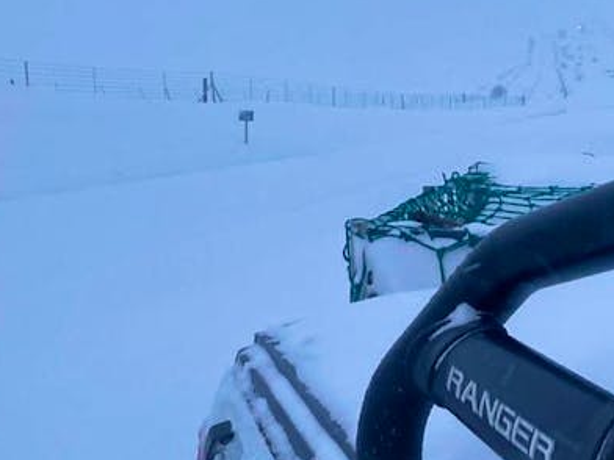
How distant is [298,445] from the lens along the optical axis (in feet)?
7.03

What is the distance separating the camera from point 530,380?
1.45 meters

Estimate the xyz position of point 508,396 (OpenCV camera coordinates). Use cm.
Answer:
(29, 24, 146)

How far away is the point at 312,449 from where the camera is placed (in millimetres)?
2088

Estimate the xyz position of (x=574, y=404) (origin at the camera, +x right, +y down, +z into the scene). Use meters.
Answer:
(0.36, 0.24, 1.35)

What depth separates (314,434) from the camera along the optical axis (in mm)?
2166

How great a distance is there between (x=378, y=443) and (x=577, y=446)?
56 centimetres

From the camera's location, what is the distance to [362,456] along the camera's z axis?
5.89ft

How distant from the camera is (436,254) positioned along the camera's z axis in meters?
5.68

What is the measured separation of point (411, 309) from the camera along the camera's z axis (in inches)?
120

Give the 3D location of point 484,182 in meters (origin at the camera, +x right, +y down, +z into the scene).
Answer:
(1.83, -0.49, 10.43)

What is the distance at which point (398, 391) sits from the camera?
1774 millimetres

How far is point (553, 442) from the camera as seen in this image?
132 cm
